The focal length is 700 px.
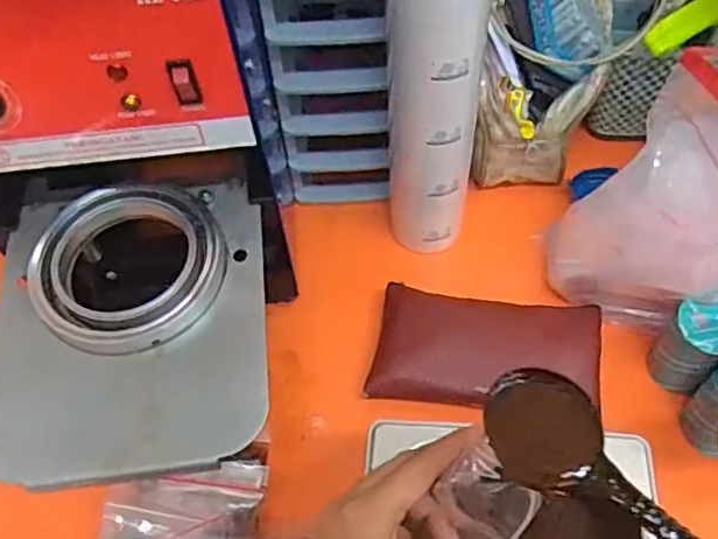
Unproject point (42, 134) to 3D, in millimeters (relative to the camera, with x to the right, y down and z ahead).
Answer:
(-188, -80, 424)

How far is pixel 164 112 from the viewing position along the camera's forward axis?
0.41 metres

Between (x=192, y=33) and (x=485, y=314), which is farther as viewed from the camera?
(x=485, y=314)

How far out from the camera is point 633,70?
61.5cm

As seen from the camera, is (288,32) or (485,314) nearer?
(288,32)

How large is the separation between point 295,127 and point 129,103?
215 mm

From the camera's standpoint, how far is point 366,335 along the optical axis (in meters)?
0.61

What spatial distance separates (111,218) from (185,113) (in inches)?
4.28

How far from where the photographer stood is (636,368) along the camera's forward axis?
55.9 centimetres

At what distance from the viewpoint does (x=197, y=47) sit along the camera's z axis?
0.38 metres

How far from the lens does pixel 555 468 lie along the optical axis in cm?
26.2

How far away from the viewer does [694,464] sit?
0.53 m

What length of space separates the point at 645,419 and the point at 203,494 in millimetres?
342

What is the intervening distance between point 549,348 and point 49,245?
37.2 centimetres

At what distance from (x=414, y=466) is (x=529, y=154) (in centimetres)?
37.4

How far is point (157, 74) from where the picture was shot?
0.39 metres

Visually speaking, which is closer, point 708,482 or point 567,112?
point 708,482

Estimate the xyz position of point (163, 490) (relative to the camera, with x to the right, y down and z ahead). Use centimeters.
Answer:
(-13.7, 15.6, 50.0)

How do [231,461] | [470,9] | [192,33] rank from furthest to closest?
[231,461], [470,9], [192,33]

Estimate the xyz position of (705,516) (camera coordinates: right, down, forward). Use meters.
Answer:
(0.261, 0.185, 0.516)

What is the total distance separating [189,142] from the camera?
0.44 meters

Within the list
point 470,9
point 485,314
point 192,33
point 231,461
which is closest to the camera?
point 192,33
